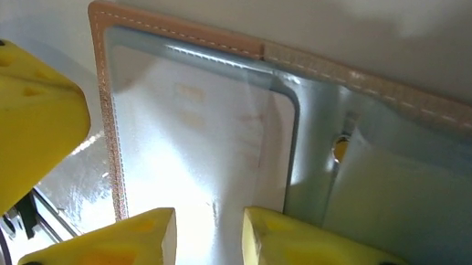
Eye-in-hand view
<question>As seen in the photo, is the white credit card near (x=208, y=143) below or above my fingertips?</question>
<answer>Above</answer>
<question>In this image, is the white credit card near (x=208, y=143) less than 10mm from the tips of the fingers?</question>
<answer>No</answer>
